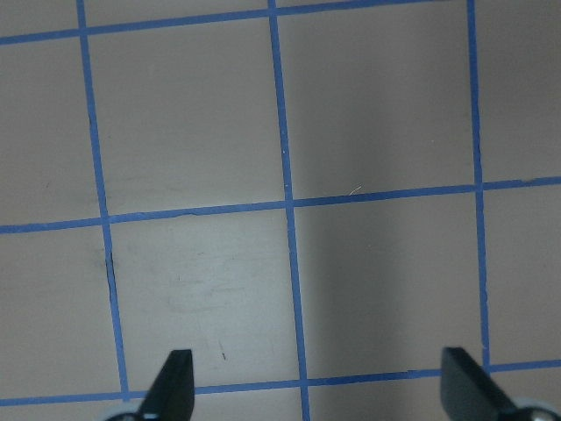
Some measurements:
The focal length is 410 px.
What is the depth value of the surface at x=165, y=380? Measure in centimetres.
Estimated at 12.2 centimetres.
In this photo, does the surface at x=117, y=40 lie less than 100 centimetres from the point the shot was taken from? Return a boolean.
true
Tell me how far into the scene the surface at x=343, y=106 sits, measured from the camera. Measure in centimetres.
Maybe 51.3 centimetres.
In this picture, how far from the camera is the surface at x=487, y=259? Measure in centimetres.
52.2 centimetres.
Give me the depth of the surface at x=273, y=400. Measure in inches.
The surface at x=273, y=400 sits about 21.4 inches away.
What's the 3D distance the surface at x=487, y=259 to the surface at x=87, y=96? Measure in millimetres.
It's about 555 millimetres.
